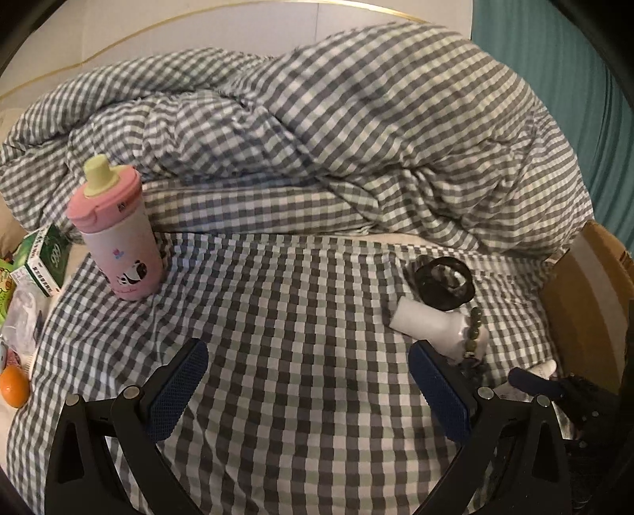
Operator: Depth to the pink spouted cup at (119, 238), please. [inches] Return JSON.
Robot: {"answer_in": 7.0}
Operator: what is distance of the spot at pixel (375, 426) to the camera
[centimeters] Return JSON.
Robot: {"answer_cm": 15.4}
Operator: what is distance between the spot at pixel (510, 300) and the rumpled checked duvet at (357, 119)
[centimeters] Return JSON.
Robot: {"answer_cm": 29.8}
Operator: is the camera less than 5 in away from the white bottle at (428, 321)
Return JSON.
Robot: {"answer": false}
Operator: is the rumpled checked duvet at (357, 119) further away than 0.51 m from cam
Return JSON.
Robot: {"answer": false}
